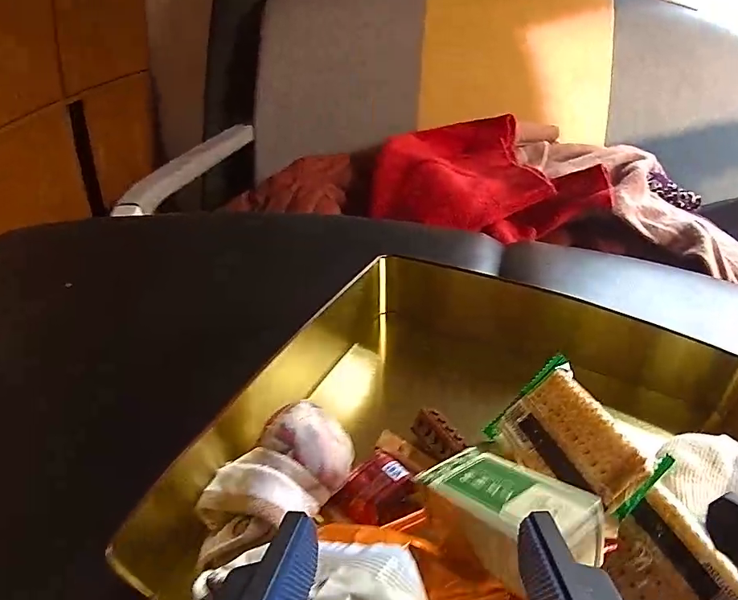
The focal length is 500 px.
Which of the point @ (507, 63) and the container @ (491, 312) is at the greater distance from the camera? -> point @ (507, 63)
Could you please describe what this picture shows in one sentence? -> A shiny gold-coloured bin holding packaged snacks, a small box and bundled cloth items sits on a dark table, with red and pinkish fabric lying on a seat behind it and gripper fingers at the bottom edge.
Judge whether the point at (508, 441) lies more than 10 centimeters away from the camera. -> Yep
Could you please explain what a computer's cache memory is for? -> Cache memory keeps frequently used data close to the processor so that it can be accessed more quickly.
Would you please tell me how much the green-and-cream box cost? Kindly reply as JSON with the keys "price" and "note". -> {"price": null, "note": "The photo does not show what the box cost, so I can't tell."}
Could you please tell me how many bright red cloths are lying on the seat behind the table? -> There is one bright red cloth on the seat.
